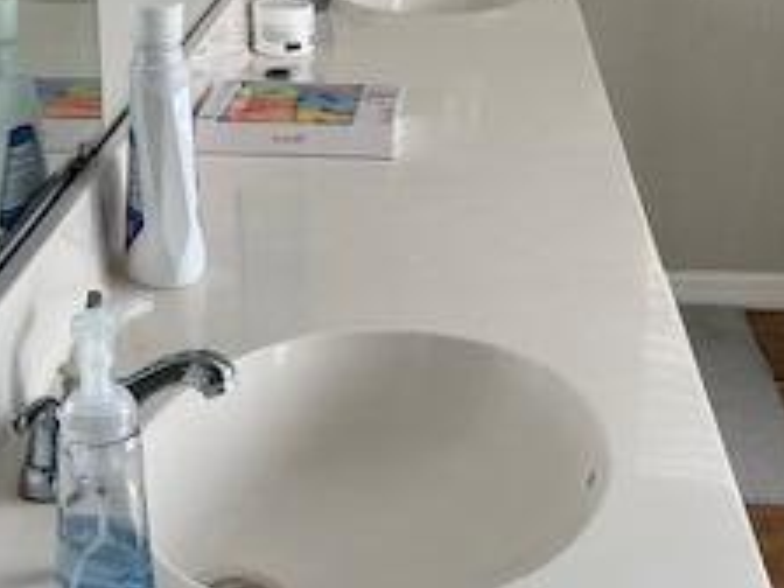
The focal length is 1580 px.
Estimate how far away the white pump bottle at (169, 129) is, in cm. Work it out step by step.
Opposite edges: (165, 3), (164, 290)
Actual size ≈ 26.9 cm
Size in the image = √((165 - 164)² + (290 - 3)²) = 287 px
Depth = focal length × actual size / size in the image = 1580 × 26.9 / 287 = 148.1 cm
